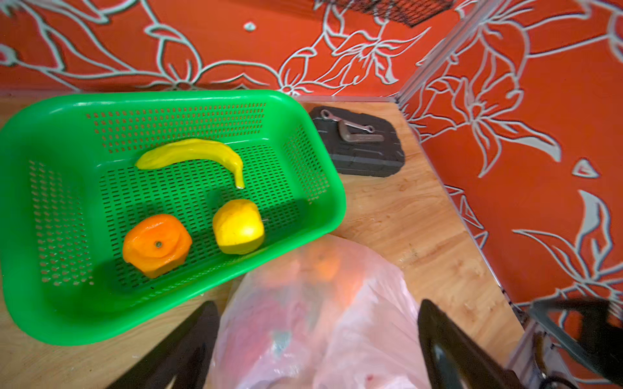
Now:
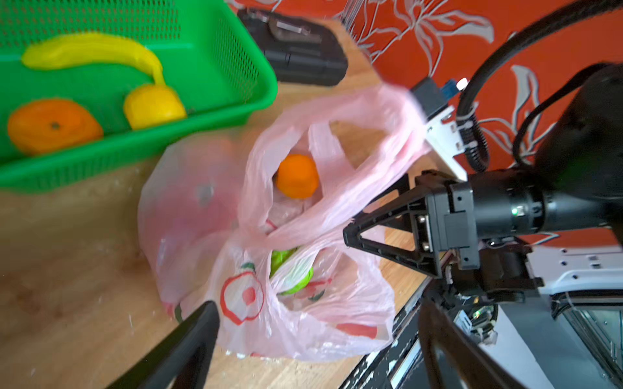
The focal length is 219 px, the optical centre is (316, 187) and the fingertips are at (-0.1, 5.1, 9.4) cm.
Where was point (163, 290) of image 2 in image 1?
out of view
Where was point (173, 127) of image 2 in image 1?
[255, 260]
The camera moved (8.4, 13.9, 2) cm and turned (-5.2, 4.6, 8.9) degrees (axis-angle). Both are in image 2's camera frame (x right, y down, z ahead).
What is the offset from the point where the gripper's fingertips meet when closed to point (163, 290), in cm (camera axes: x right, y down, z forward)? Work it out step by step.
Same point in image 1: out of view, so can't triangulate
Estimated depth ~ 22.4 cm
Right of the camera ~ -15.7 cm
Down from the camera ~ 9.9 cm
From the fingertips = (right, down, depth) - fingertips = (-15.7, 9.9, 22.4) - (-0.1, 5.1, 9.4) = (-15.6, 4.8, 13.0) cm
Between the fingers? no
